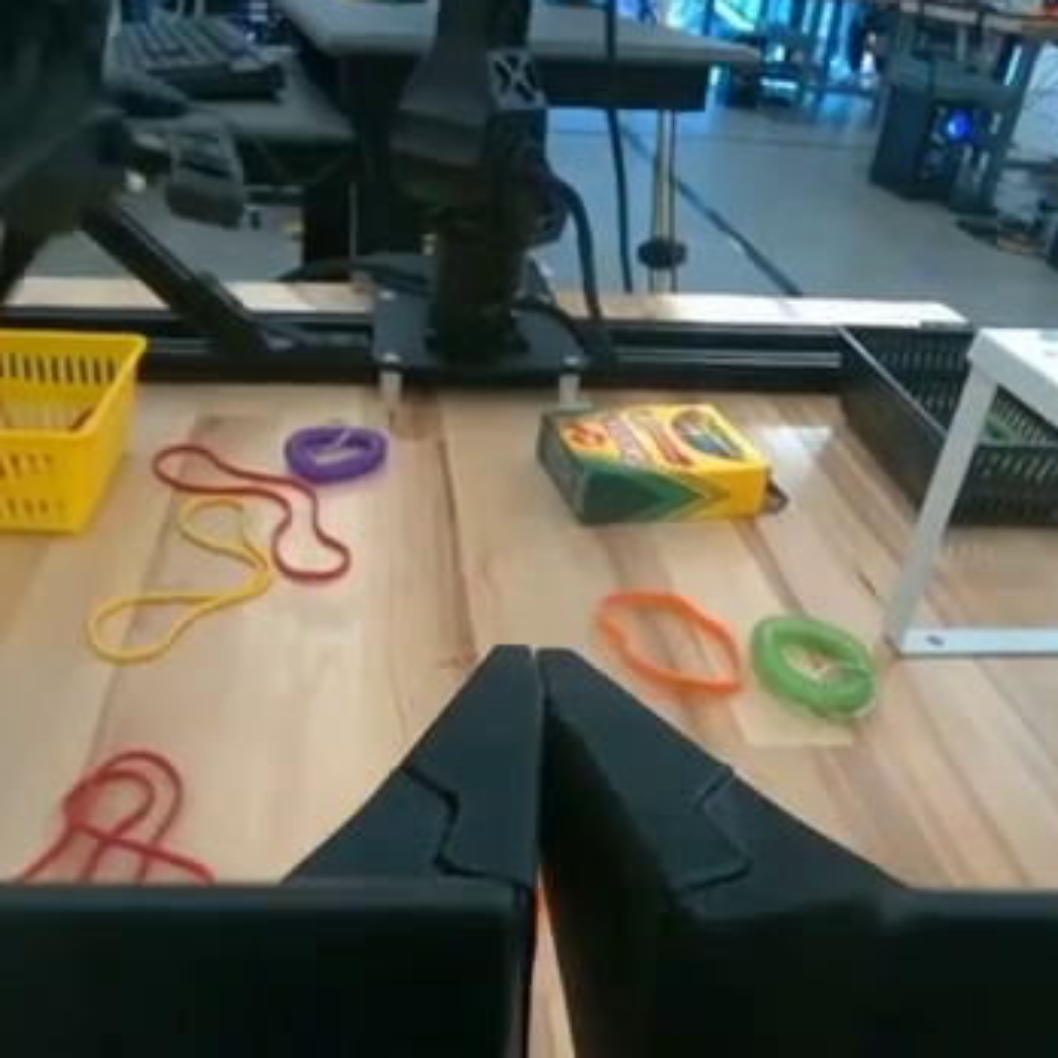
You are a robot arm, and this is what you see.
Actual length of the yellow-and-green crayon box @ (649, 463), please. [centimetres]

10.7 centimetres.

